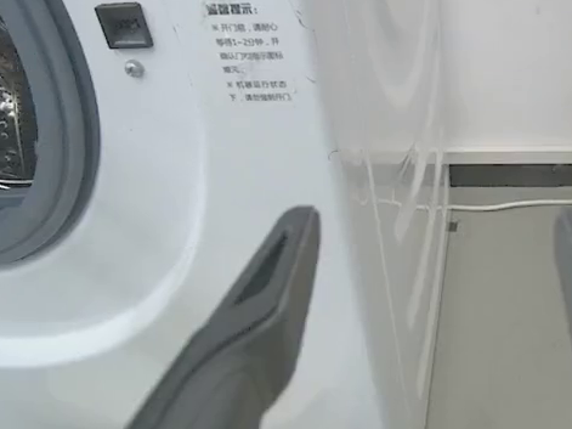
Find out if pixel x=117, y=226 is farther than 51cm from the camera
no
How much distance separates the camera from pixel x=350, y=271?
~33.3cm
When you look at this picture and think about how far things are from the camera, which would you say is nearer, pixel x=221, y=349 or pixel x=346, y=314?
pixel x=221, y=349
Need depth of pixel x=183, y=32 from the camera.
~27.1cm
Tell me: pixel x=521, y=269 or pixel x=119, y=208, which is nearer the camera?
pixel x=119, y=208
